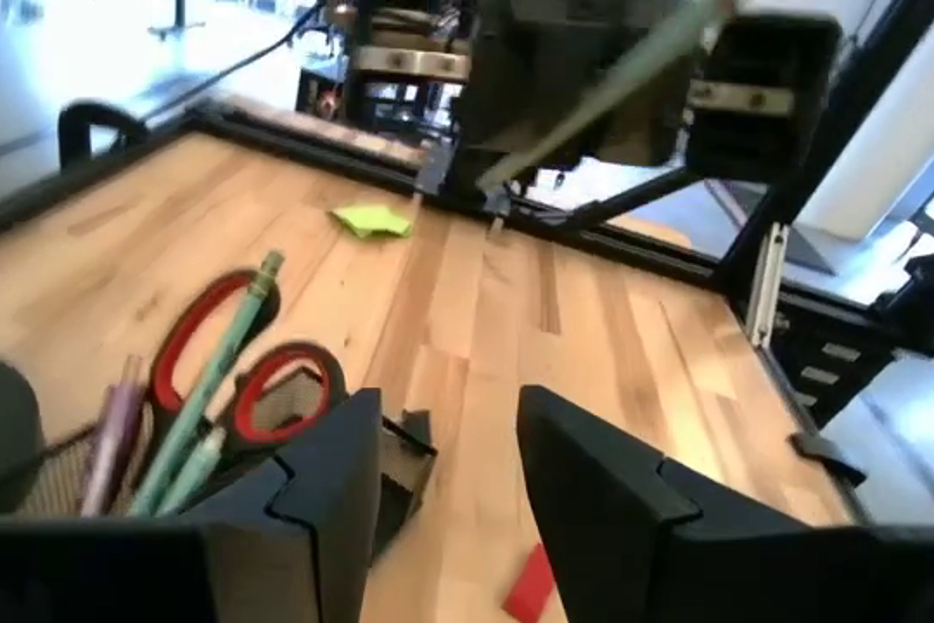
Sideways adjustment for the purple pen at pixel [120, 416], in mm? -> 119 mm left
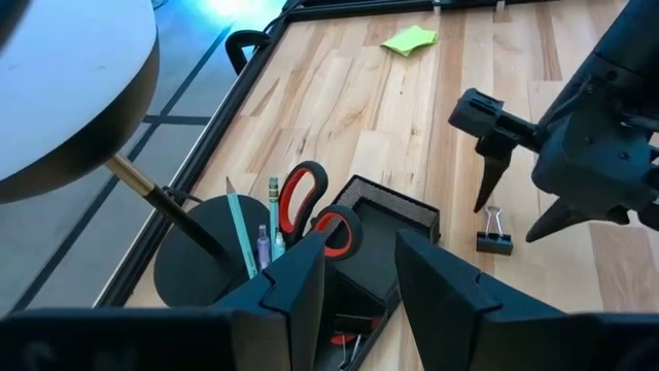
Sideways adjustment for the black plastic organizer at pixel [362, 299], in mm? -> 20 mm right
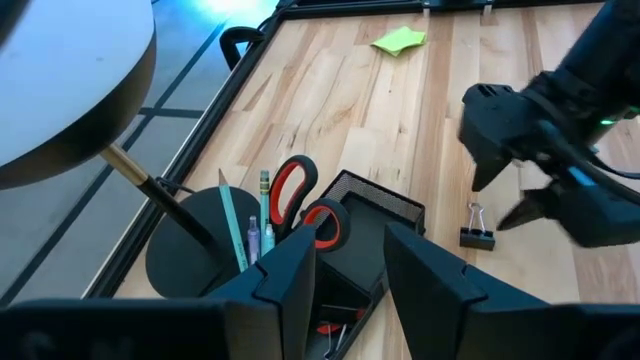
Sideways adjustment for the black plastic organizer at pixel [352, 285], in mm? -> 20 mm right
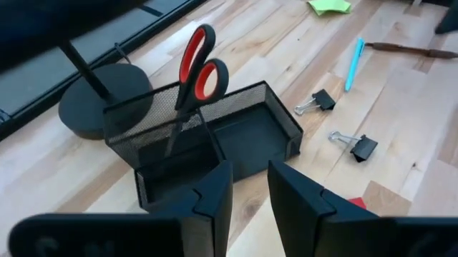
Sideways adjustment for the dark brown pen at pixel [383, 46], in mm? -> 265 mm right
